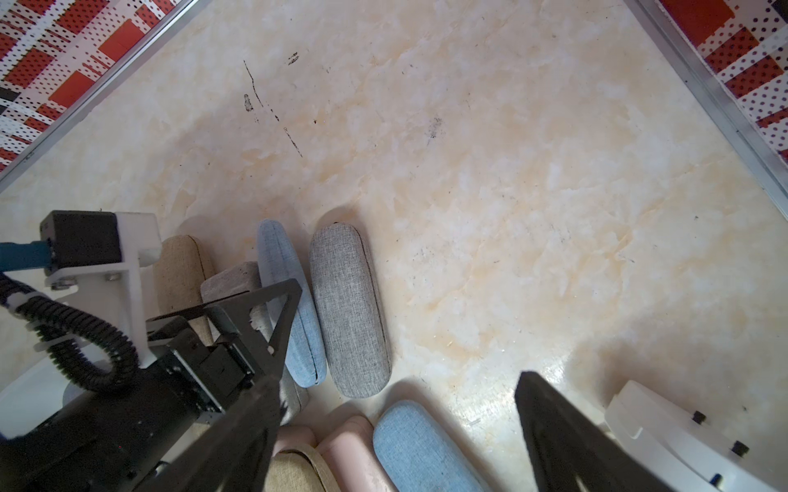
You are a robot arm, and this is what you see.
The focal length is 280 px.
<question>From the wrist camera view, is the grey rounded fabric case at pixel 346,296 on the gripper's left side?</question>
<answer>yes</answer>
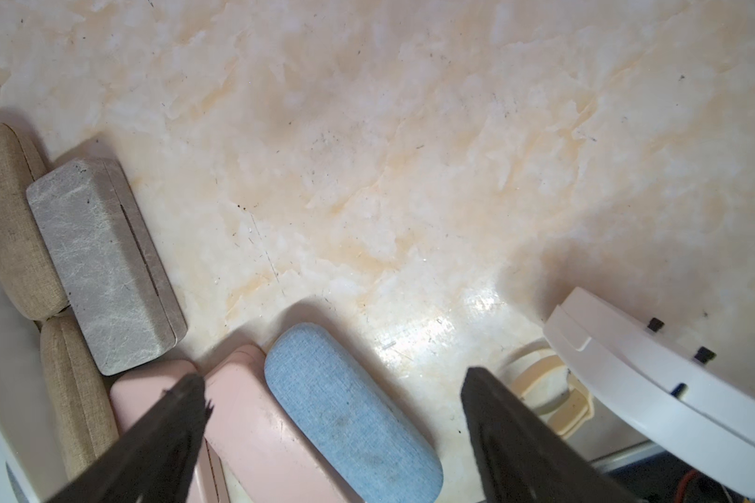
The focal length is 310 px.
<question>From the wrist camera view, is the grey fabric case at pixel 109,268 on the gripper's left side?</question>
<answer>yes</answer>
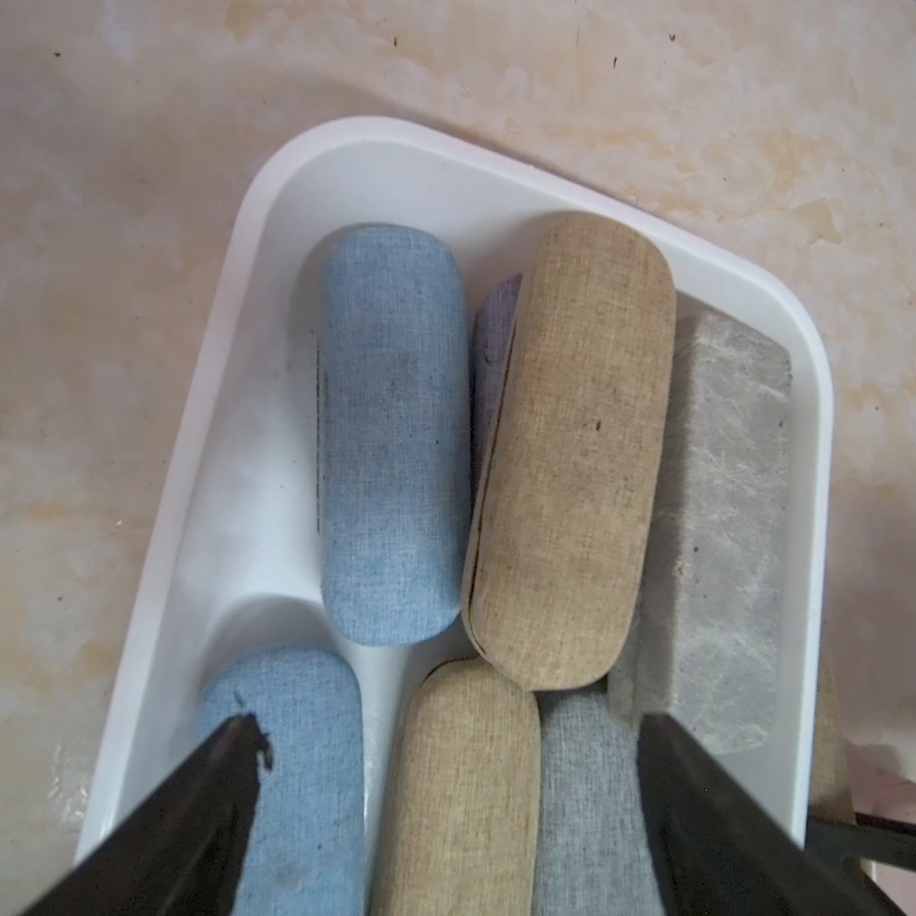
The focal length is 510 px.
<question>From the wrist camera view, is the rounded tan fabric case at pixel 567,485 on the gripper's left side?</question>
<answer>no</answer>
